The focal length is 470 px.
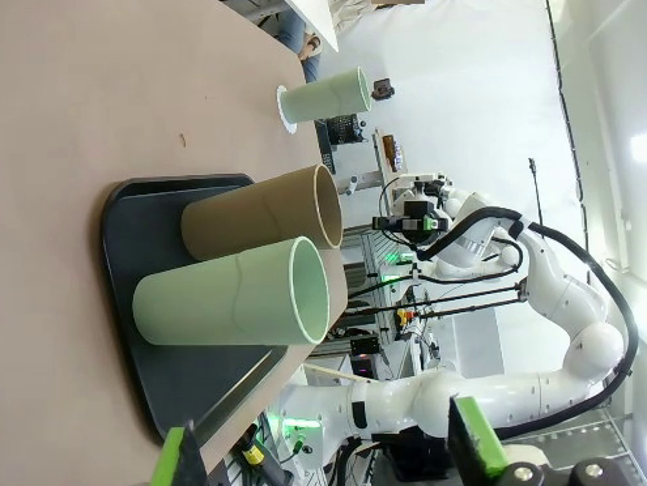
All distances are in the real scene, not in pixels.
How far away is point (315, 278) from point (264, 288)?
0.273ft

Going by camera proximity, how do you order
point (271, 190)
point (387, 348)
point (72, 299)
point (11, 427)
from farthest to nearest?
point (387, 348)
point (271, 190)
point (72, 299)
point (11, 427)

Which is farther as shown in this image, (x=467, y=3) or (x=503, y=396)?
(x=467, y=3)

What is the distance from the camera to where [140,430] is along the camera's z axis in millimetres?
369

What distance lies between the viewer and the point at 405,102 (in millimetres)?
3147

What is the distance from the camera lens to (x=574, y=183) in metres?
3.088

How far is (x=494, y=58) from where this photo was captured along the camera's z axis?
297.6cm

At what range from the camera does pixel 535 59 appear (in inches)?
115.36

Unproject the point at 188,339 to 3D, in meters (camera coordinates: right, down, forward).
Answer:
(-0.113, 0.081, 0.383)

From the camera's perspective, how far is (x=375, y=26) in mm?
3089

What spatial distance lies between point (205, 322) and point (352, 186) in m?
1.900

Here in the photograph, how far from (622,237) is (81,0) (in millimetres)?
4204

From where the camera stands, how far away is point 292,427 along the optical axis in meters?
0.921

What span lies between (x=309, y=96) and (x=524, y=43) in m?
2.769

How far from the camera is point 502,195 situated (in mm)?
3151

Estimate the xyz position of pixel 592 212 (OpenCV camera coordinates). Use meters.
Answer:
(2.290, -0.261, 3.590)

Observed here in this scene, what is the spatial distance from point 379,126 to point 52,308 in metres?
3.087

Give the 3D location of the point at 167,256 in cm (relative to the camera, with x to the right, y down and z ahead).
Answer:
(-15.5, 1.4, 45.5)

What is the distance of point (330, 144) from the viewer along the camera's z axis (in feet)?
9.145

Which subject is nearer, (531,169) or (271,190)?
(271,190)

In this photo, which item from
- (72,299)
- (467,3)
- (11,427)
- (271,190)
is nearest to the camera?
(11,427)

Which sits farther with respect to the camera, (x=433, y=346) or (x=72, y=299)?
(x=433, y=346)

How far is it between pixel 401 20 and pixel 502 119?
3.244 ft
